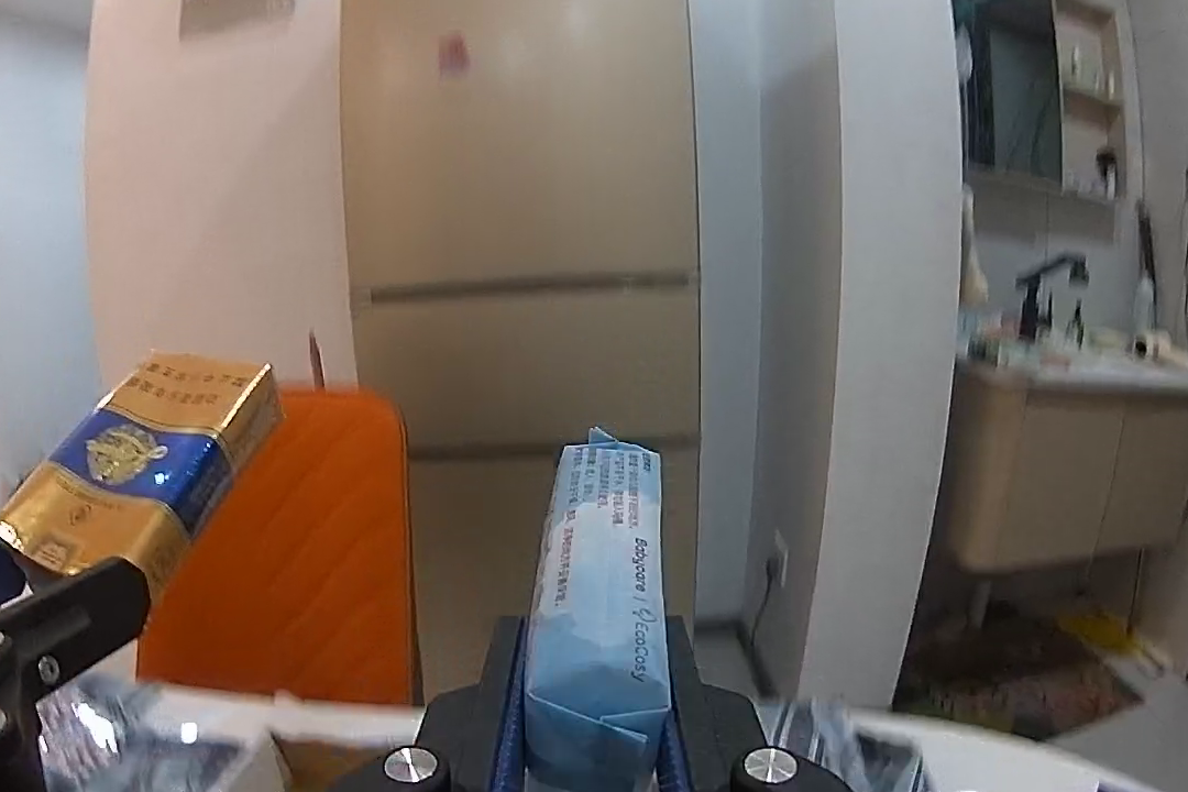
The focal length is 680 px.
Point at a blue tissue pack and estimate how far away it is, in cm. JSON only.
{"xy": [597, 693], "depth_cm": 8.9}
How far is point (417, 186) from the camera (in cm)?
87.6
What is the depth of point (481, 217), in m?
0.89
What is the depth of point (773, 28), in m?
1.15
